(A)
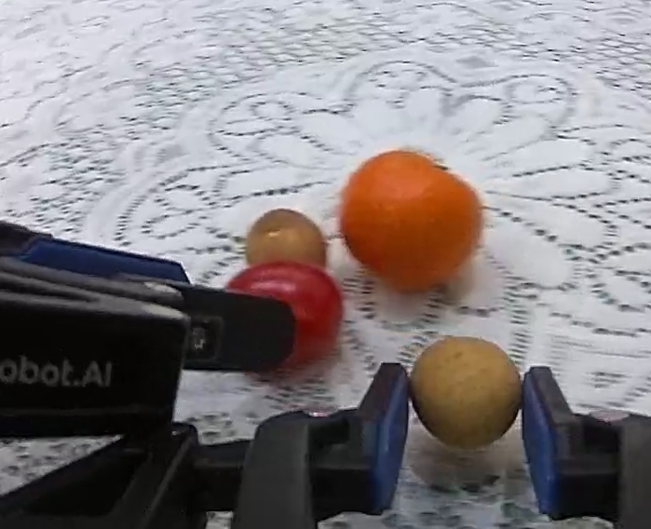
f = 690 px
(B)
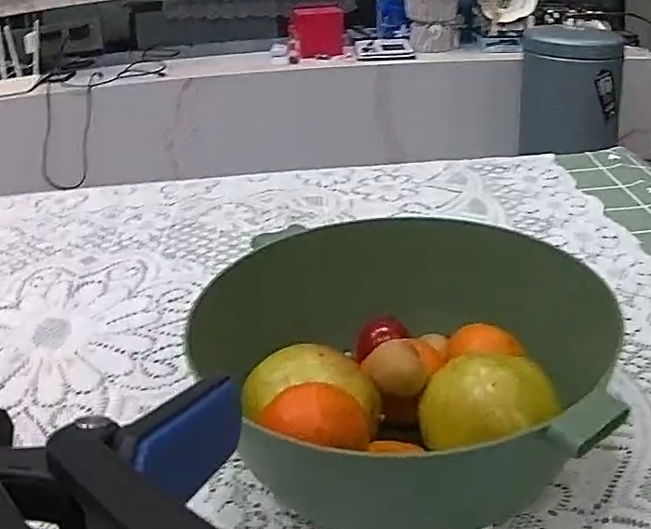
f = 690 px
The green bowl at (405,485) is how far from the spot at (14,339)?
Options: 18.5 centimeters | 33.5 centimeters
33.5 centimeters
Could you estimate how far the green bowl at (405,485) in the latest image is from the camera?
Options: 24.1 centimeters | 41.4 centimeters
24.1 centimeters
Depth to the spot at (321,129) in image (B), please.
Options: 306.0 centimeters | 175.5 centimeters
175.5 centimeters
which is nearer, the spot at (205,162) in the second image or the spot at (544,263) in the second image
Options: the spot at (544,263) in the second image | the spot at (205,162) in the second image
the spot at (544,263) in the second image
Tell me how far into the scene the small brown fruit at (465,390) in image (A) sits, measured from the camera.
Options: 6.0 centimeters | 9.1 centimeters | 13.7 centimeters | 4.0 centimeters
13.7 centimeters
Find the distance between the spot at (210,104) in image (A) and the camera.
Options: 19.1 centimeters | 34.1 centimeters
34.1 centimeters
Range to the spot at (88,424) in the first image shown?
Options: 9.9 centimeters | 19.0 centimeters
9.9 centimeters
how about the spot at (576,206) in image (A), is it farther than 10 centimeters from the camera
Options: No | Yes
Yes
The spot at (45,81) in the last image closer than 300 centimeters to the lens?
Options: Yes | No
Yes
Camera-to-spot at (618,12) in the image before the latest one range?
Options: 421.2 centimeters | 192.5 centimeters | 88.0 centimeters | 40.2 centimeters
40.2 centimeters
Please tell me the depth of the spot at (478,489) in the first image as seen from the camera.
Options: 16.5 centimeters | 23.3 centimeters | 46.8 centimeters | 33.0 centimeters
16.5 centimeters
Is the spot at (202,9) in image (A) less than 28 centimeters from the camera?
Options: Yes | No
No
